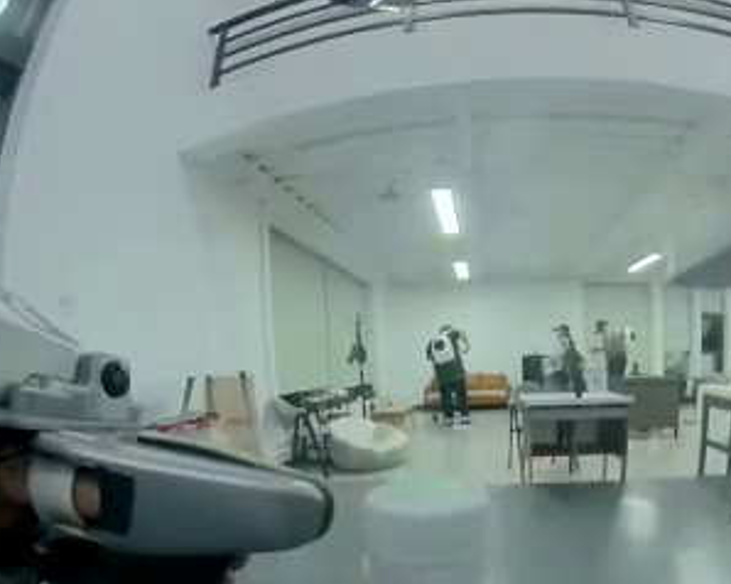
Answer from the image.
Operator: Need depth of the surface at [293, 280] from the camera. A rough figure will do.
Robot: 4.5 meters
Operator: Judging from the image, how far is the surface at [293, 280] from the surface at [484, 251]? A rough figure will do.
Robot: 3.0 meters
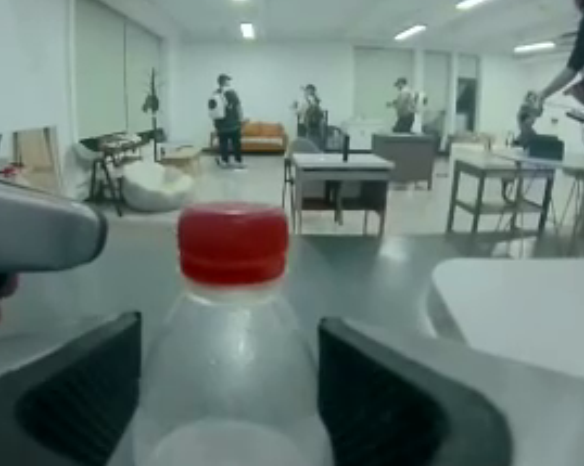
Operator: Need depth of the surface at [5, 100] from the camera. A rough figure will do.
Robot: 1.8 meters
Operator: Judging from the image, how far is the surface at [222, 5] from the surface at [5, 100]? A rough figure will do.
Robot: 3.9 meters
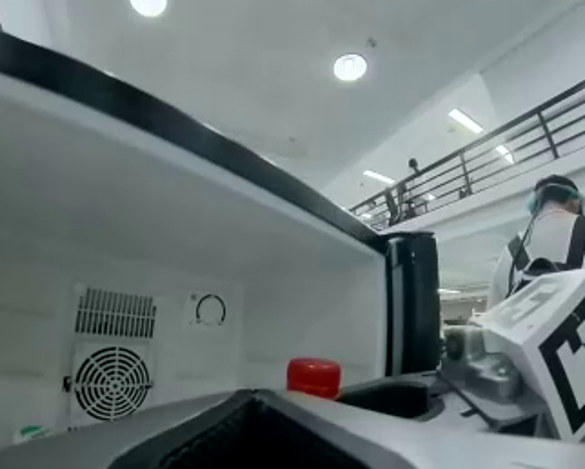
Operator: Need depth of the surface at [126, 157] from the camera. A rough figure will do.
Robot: 0.1 meters
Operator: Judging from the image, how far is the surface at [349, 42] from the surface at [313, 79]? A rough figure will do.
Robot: 1.0 meters
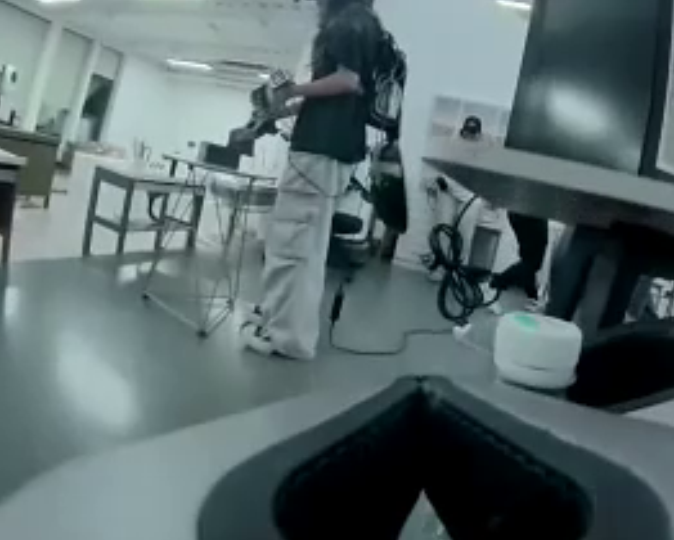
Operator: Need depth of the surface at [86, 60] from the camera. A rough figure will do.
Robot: 5.1 meters
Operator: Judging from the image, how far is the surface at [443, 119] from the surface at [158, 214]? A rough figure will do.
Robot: 3.1 meters
